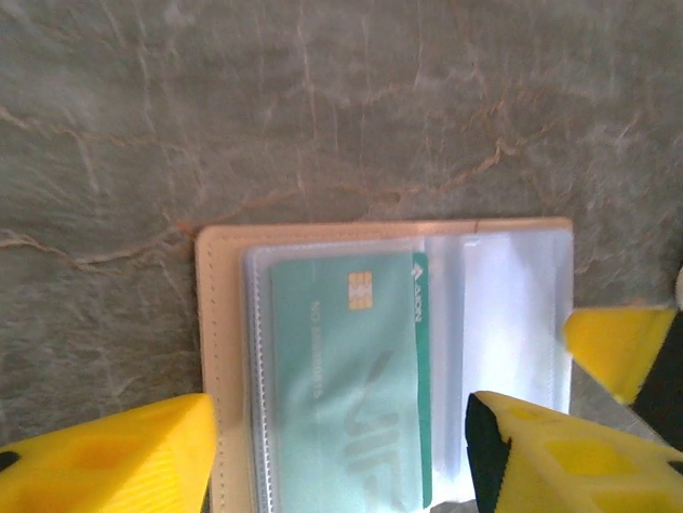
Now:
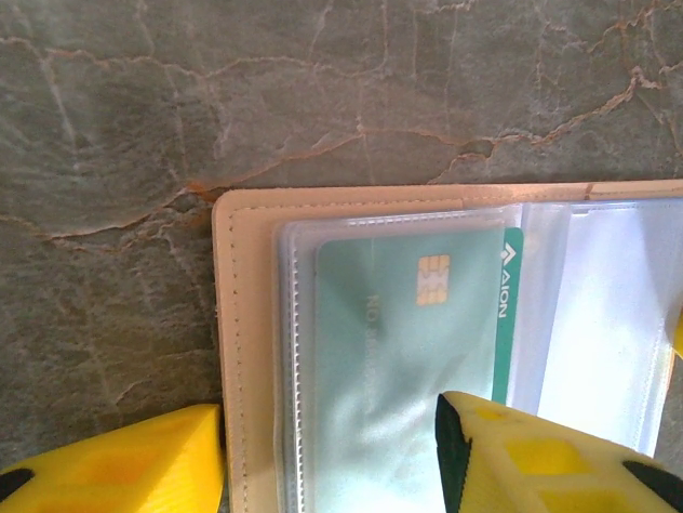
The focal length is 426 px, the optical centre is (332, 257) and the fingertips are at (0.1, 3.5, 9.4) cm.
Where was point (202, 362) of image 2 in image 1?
[186, 361]
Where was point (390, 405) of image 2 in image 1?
[335, 390]
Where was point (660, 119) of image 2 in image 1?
[523, 176]
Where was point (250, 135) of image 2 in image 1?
[221, 190]
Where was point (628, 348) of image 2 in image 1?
[528, 349]
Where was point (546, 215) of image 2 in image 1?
[444, 244]
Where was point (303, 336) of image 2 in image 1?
[264, 332]
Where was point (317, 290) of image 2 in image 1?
[273, 297]
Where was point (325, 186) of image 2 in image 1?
[277, 224]
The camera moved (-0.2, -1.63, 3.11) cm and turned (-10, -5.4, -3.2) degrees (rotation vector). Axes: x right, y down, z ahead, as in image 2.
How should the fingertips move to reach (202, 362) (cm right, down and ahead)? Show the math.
Match in image 1: (186, 361)
Lens distortion: small
Corrected for the turn = (186, 361) rotated by (10, 5.4, 3.2) degrees = (229, 276)
Shift in y = 276 - 362 = -86 px
Pixels from centre = 276 - 257 = 19 px
Depth = (focal length * move down - pixels from centre * move ahead) / shift = (426 * (-1.63) - 19 * 3.11) / (-86) = (-694.38 - 59.09) / (-86) = -753.47 / (-86) = 8.8 cm
Right of the camera = (x - centre x) * depth / focal length = (202 - 332) * 8.8 / 426 = -2.7 cm
Down from the camera = (y - centre y) * depth / focal length = (362 - 257) * 8.8 / 426 = 2.2 cm
Offset = (right, down, depth) - fingertips = (-2.7, 2.2, 8.8) - (0.1, 3.5, 9.4) = (-2.8, -1.3, -0.6) cm
Between the fingers? maybe
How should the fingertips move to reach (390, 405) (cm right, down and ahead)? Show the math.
Match in image 1: (335, 390)
Lens distortion: small
Corrected for the turn = (335, 390) rotated by (10, 5.4, 3.2) degrees = (369, 313)
Shift in y = 313 - 405 = -92 px
Pixels from centre = 313 - 257 = 56 px
Depth = (focal length * move down - pixels from centre * move ahead) / shift = (426 * (-1.63) - 56 * 3.11) / (-92) = (-694.38 - 174.16) / (-92) = -868.54 / (-92) = 9.4 cm
Right of the camera = (x - centre x) * depth / focal length = (390 - 332) * 9.4 / 426 = 1.3 cm
Down from the camera = (y - centre y) * depth / focal length = (405 - 257) * 9.4 / 426 = 3.3 cm
Offset = (right, down, depth) - fingertips = (1.3, 3.3, 9.4) - (0.1, 3.5, 9.4) = (1.2, -0.2, 0.0) cm
Between the fingers? yes
